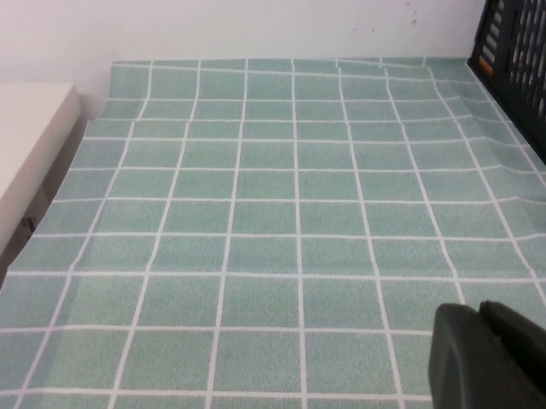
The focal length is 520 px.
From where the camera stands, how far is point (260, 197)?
0.368 meters

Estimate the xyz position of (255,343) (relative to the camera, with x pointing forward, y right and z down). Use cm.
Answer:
(27.3, -1.0, 7.1)

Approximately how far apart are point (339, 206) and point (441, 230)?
68 millimetres

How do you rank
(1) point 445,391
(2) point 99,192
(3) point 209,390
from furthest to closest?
(2) point 99,192, (3) point 209,390, (1) point 445,391

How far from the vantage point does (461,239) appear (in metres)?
0.333

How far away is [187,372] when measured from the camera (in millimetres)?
260

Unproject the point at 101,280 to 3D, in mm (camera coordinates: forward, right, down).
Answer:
(307, -102, 42)

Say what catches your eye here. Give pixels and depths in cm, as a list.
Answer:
- holder (512,60): 45.7 cm

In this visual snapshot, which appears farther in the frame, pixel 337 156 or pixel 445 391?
pixel 337 156

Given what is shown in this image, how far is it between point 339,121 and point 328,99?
0.038 meters

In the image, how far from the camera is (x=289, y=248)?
0.328 metres

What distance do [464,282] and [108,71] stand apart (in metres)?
0.382

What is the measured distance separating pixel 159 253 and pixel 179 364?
8.3cm

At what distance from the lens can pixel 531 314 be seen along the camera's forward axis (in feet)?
0.943

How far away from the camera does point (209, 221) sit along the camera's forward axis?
34.9 centimetres

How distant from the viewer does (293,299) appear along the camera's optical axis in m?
0.296

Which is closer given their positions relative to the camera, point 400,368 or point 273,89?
point 400,368

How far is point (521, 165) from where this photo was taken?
0.402 meters
